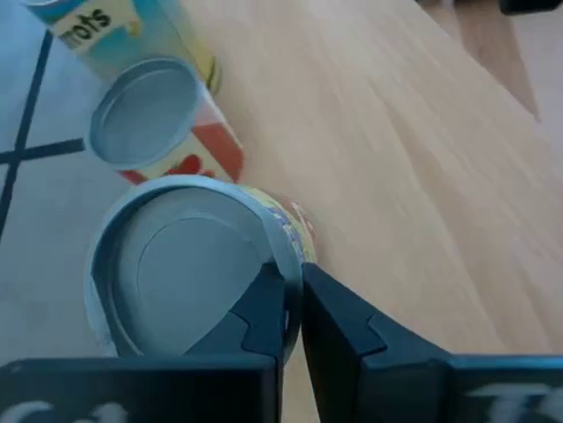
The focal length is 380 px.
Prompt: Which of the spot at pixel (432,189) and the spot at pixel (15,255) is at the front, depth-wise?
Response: spot at pixel (432,189)

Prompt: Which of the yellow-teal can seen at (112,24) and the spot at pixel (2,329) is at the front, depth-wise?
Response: yellow-teal can seen at (112,24)

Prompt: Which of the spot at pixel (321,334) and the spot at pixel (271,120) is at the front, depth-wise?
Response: spot at pixel (321,334)

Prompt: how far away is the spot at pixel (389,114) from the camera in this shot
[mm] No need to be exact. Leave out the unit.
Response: 200

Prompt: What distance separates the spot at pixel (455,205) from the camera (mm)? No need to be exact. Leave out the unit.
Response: 176

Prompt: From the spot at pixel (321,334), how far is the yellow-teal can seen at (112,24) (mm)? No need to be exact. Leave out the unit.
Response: 166

